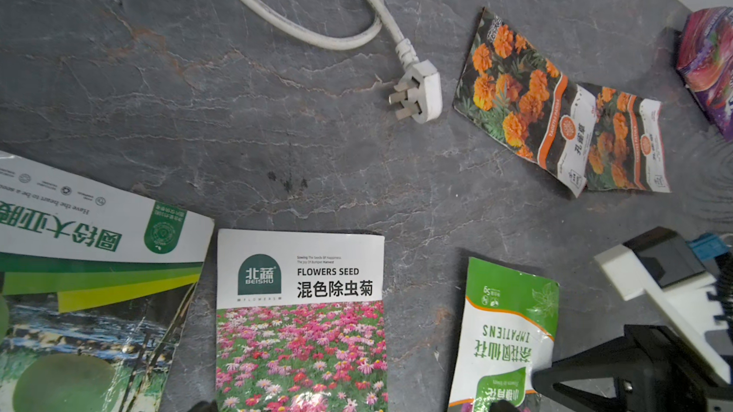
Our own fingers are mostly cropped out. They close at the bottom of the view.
closer to the fingers: the pink-field packet @ 302,393 or the leafy packet @ 509,322

the pink-field packet

